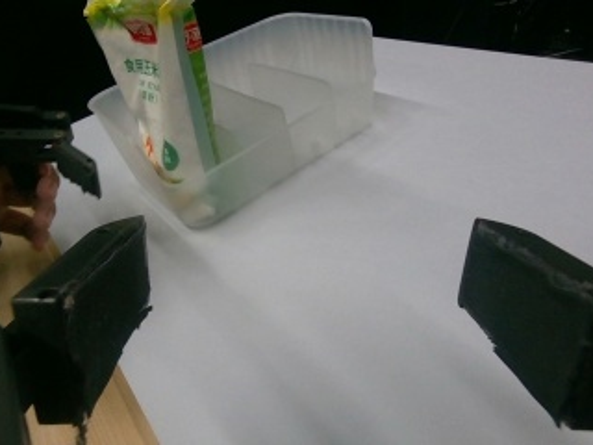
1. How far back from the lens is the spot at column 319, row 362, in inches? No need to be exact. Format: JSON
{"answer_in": 9}
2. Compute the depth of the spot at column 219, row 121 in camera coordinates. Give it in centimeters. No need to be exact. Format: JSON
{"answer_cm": 41}
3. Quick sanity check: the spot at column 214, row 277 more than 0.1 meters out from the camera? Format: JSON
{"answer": true}
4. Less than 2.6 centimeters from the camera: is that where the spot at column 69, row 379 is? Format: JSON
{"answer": false}
